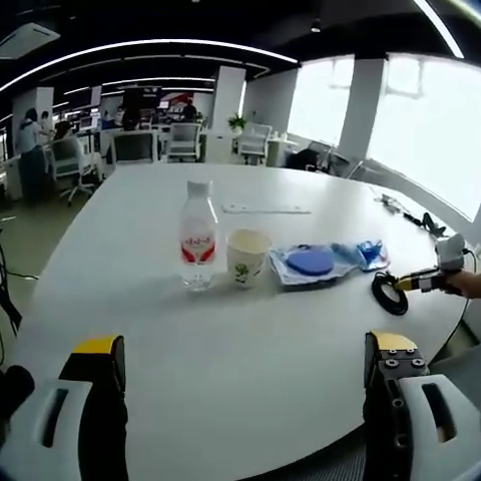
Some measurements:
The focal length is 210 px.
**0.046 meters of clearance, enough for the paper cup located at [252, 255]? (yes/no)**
No.

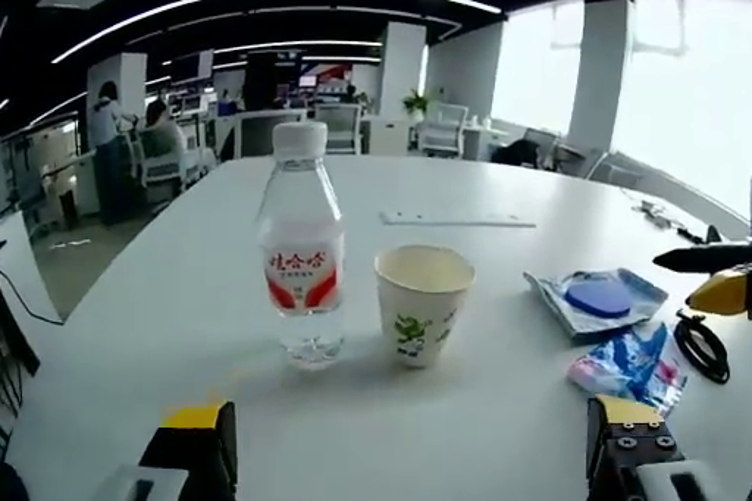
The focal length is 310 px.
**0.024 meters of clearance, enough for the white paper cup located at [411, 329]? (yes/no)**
No.

